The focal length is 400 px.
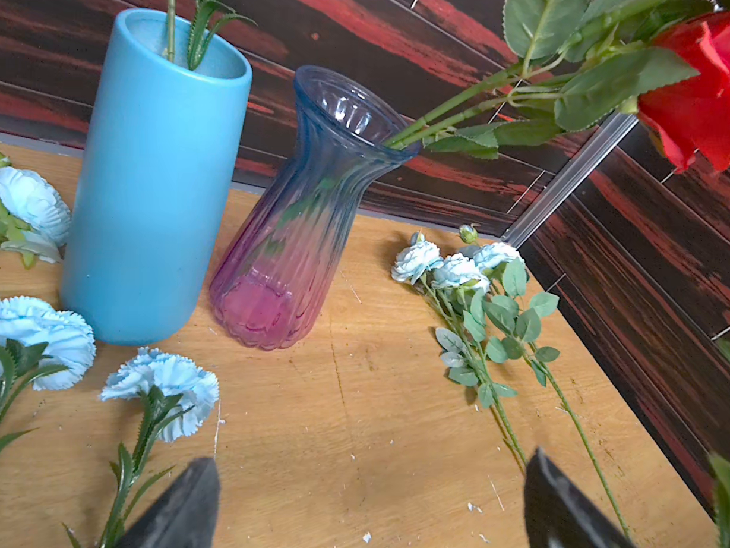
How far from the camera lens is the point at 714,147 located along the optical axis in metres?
0.17

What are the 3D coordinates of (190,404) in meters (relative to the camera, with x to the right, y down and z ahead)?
(-0.118, 0.081, 0.272)

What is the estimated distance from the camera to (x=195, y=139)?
0.22 meters

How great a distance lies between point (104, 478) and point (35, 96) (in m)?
0.34

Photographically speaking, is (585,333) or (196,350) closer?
(196,350)

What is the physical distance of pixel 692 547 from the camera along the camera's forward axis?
20.35 inches

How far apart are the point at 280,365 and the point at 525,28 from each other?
307 mm

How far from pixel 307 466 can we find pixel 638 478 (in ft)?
1.57

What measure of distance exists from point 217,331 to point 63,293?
0.12 metres

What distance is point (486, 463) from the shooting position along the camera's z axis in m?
0.43

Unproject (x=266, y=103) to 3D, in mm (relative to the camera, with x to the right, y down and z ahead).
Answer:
(-116, -188, 456)

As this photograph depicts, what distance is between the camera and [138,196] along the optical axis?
0.23 m

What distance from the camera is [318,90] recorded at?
27.8 cm

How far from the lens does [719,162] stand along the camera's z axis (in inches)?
6.88

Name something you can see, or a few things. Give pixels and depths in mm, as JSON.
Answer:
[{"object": "red rose", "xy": [729, 79], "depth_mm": 150}]

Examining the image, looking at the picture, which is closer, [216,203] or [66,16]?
[216,203]

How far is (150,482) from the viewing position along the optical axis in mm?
249
